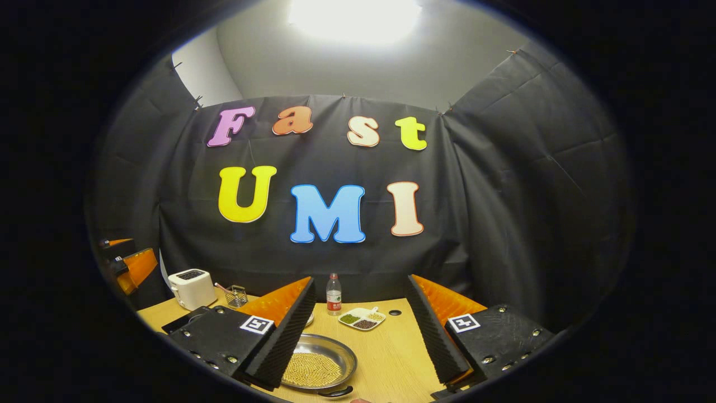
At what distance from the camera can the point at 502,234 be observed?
1.854 ft

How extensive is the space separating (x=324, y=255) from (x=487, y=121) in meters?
1.12

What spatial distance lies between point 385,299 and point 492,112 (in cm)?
120.9

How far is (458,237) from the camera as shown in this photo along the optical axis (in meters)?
0.78

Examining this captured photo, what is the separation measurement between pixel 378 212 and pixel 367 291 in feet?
1.42

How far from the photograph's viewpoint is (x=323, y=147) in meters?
0.88

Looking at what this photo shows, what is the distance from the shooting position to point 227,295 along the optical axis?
1.687ft

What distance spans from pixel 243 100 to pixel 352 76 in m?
1.56

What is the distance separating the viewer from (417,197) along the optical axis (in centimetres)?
87.5

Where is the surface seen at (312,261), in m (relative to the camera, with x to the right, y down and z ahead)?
(-0.207, 0.281, 0.750)

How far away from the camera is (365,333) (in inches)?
18.68

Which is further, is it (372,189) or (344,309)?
(372,189)

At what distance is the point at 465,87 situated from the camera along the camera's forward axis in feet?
5.42

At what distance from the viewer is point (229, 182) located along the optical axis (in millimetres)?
750

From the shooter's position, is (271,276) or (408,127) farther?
(408,127)

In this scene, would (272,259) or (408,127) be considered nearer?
(272,259)

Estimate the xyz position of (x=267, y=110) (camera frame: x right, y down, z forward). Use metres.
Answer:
(-0.585, -0.693, 0.891)
